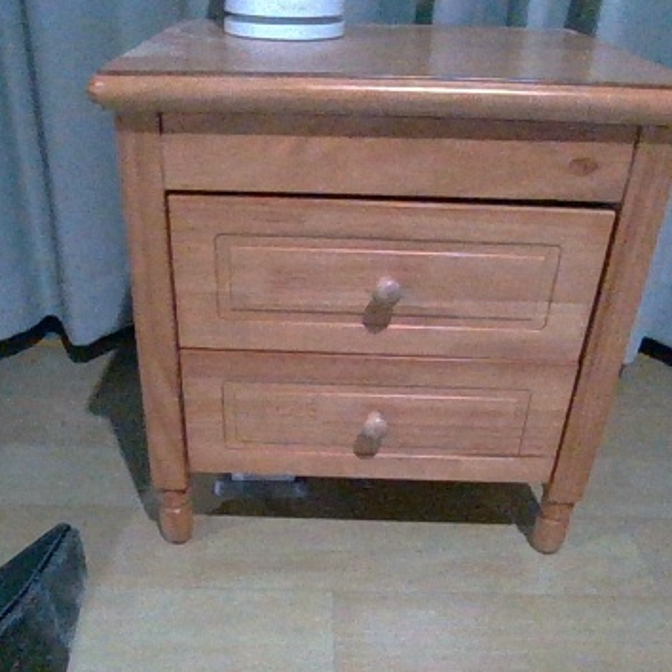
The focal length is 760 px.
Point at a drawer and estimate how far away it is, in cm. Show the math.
Pixel: (274, 274)
Edges: (172, 269), (597, 286)
Size in the image = sqrt((597 - 172)**2 + (286 - 269)**2) = 425 px
True size ~ 35.7 cm
Distance from the camera = focal length * true size / size in the image = 760 * 35.7 / 425 = 63.8 cm
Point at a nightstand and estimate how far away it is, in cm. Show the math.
Pixel: (393, 226)
Edges: (133, 278), (640, 293)
Size in the image = sqrt((640 - 133)**2 + (293 - 278)**2) = 507 px
True size ~ 42.5 cm
Distance from the camera = focal length * true size / size in the image = 760 * 42.5 / 507 = 63.7 cm
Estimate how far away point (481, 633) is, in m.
0.73
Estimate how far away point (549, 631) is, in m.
0.74
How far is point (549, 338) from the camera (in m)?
0.66
